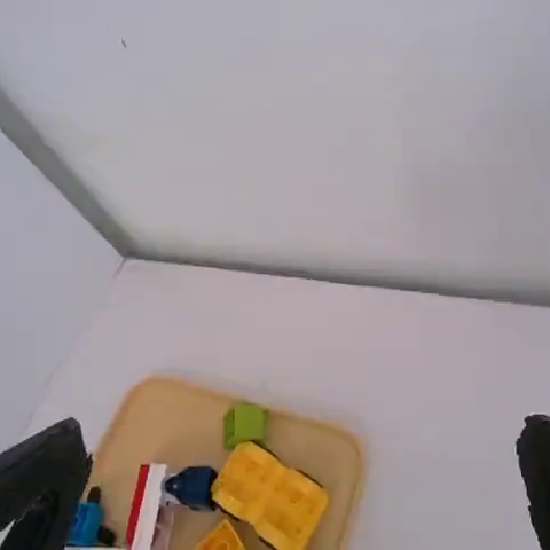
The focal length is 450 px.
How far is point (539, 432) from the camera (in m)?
0.087
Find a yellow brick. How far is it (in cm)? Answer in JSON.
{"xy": [270, 496], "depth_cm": 36.9}
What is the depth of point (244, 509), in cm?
36.6
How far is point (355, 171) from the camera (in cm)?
39.6
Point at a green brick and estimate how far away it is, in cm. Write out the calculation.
Location: (244, 425)
Opposite edges: (224, 425), (266, 425)
Span in pixels = 266 − 224 = 42 px
Actual span ≈ 4.2 cm
Distance = focal length × actual span / span in pixels = 450 × 4.2 / 42 = 45.0 cm
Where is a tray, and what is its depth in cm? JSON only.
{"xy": [352, 460], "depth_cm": 38.9}
